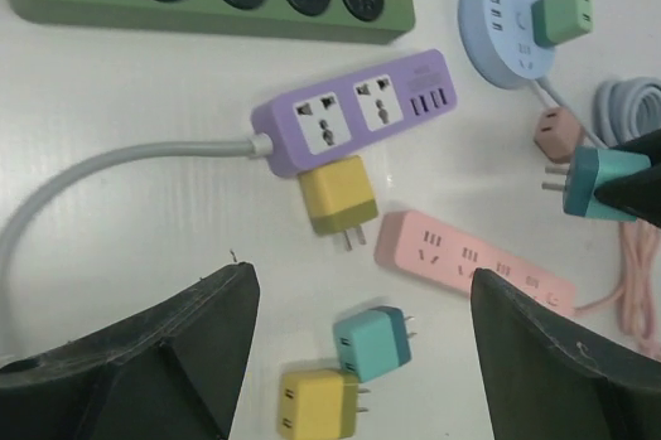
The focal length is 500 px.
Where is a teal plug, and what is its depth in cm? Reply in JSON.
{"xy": [371, 341], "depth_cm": 33.4}
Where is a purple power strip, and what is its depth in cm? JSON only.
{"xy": [315, 124], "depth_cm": 31.1}
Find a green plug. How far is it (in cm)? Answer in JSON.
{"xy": [563, 14], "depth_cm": 43.5}
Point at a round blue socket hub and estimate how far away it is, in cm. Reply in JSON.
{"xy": [495, 17], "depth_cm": 42.6}
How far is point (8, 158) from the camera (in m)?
0.239
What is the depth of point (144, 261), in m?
0.274
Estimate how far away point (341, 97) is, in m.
0.324
